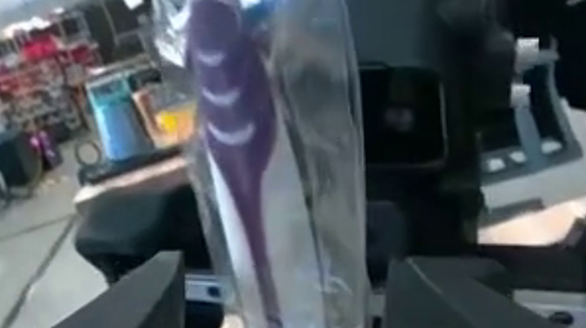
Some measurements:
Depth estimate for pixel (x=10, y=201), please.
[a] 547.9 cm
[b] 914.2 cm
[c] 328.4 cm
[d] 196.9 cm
[a] 547.9 cm
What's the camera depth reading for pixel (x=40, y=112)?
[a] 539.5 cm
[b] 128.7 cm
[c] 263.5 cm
[a] 539.5 cm
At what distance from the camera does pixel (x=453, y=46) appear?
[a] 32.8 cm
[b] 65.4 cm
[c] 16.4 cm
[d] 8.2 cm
[c] 16.4 cm
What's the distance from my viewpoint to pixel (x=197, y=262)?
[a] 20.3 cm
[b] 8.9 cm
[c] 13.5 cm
[a] 20.3 cm
